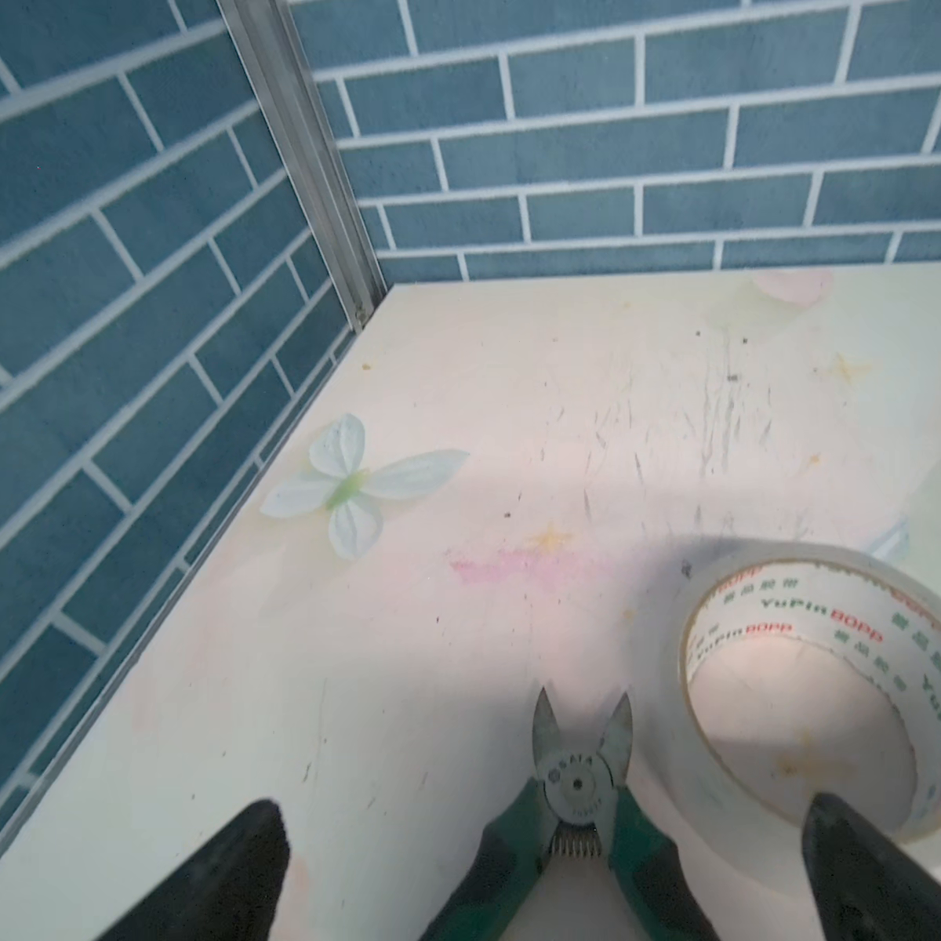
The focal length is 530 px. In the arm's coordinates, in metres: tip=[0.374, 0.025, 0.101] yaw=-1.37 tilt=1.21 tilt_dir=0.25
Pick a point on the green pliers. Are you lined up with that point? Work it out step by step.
Green pliers: pixel (571, 815)
Where the gripper would land if lowered vertically: (569, 912)
Error right in the picture ≈ 0.002 m
Error up in the picture ≈ 0.022 m
Picture right, in the arm's axes = (cos(yaw), sin(yaw)) = (cos(-1.37), sin(-1.37)) = (0.199, -0.980)
Picture up, in the arm's axes = (-sin(yaw), cos(yaw)) = (0.980, 0.199)
Move = error right × picture right + error up × picture up = 0.002 × (0.199, -0.980) + 0.022 × (0.980, 0.199) = (0.022, 0.002) m
Target = tip + move = (0.374, 0.025) + (0.022, 0.002) = (0.396, 0.027) m
Distance to move = √(0.022² + 0.002²) = 0.022 m
Lined up (within 0.02 m)? 0.022 ≥ 0.02, so no
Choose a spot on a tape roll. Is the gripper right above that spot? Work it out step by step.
Tape roll: pixel (822, 596)
Where the gripper would land if lowered vertically: (569, 912)
Error right in the picture ≈ 0.096 m
Error up in the picture ≈ 0.079 m
Picture right, in the arm's axes = (cos(yaw), sin(yaw)) = (cos(-1.37), sin(-1.37)) = (0.199, -0.980)
Picture up, in the arm's axes = (-sin(yaw), cos(yaw)) = (0.980, 0.199)
Move = error right × picture right + error up × picture up = 0.096 × (0.199, -0.980) + 0.079 × (0.980, 0.199) = (0.097, -0.078) m
Target = tip + move = (0.374, 0.025) + (0.097, -0.078) = (0.471, -0.053) m
Distance to move = √(0.097² + (-0.078)²) = 0.124 m
Lined up (within 0.02 m)? 0.124 ≥ 0.02, so no
